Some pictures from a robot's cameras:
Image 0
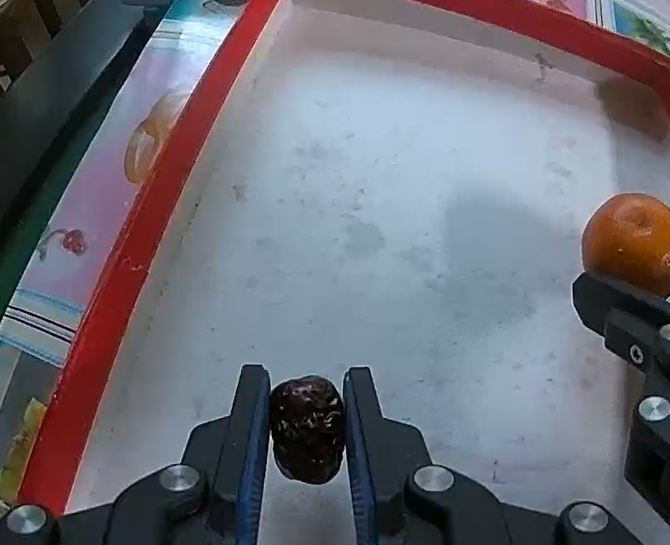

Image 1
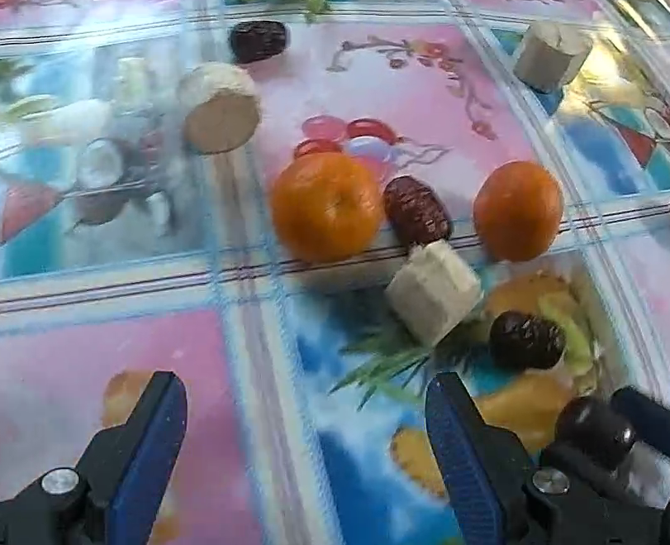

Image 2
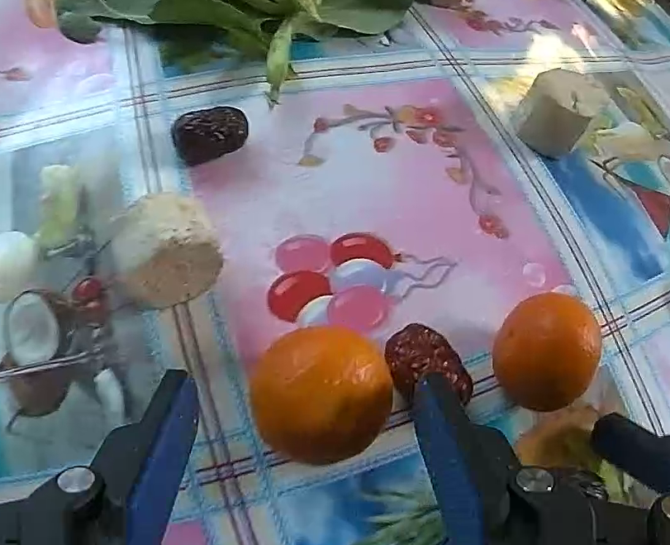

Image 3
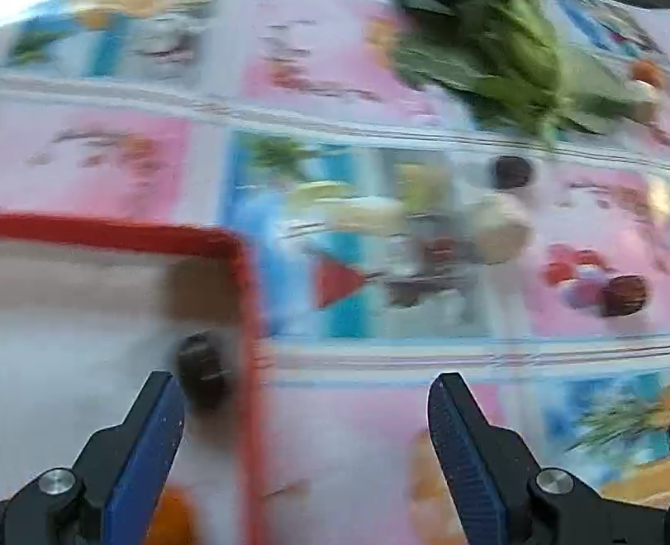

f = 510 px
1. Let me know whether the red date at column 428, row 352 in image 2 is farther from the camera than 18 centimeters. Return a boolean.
false
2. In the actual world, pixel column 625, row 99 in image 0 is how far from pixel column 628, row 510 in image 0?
17.6 centimeters
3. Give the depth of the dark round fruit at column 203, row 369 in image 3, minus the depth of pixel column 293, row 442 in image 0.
6.7 centimeters
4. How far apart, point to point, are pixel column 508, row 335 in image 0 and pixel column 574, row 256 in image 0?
4.1 centimeters
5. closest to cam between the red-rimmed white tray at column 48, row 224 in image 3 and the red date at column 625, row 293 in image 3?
the red-rimmed white tray
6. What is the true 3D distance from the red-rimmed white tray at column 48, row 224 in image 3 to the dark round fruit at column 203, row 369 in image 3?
9.0 centimeters
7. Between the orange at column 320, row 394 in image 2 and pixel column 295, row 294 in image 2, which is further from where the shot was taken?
pixel column 295, row 294 in image 2
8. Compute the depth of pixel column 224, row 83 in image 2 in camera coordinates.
19.0 centimeters
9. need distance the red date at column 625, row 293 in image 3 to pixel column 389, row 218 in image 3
12.4 centimeters
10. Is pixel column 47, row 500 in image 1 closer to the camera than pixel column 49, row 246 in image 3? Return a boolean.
true
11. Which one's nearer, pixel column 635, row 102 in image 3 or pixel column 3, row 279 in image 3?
pixel column 3, row 279 in image 3
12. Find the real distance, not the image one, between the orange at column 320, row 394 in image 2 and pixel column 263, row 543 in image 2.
4.7 centimeters
